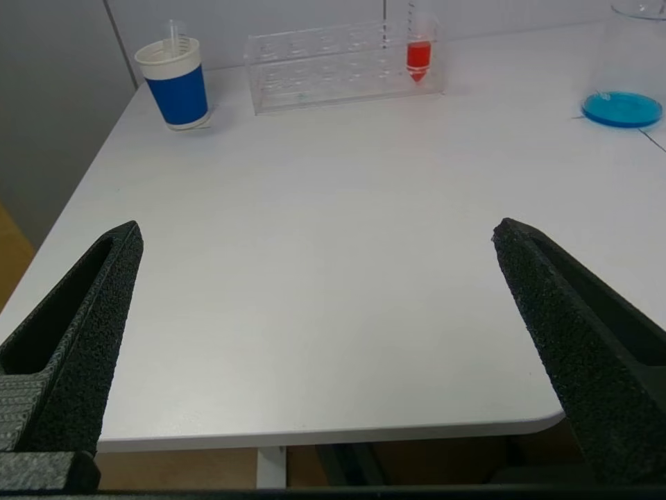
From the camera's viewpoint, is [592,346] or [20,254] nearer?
[592,346]

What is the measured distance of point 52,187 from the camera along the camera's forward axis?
3.073 feet

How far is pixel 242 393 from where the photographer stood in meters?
0.29

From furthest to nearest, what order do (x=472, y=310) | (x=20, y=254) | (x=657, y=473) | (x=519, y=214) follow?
(x=20, y=254)
(x=519, y=214)
(x=472, y=310)
(x=657, y=473)

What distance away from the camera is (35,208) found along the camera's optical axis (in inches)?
38.76

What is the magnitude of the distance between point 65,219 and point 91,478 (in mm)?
455

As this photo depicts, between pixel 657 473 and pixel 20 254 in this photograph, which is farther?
pixel 20 254

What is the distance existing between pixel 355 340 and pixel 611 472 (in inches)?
9.28

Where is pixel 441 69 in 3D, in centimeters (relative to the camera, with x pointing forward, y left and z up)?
(61.7, -14.5, 24.4)

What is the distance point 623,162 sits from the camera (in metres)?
0.44

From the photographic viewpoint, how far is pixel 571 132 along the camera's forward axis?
18.83 inches

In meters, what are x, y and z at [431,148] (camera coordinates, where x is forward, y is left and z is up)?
(0.480, -0.102, 0.107)

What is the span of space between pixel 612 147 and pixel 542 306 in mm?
427

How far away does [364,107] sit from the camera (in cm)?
55.8

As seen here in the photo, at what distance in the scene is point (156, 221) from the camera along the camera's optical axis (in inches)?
16.70

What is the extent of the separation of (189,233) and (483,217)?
0.26 meters

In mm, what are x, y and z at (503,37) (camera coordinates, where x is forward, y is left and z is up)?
(679, -249, 312)

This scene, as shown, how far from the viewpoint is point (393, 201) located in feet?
1.38

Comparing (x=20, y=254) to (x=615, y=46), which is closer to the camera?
(x=615, y=46)

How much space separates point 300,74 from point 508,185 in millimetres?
297

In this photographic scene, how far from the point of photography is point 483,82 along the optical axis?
579 millimetres

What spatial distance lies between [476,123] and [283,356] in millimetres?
349

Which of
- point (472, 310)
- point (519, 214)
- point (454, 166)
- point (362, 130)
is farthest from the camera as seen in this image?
point (362, 130)
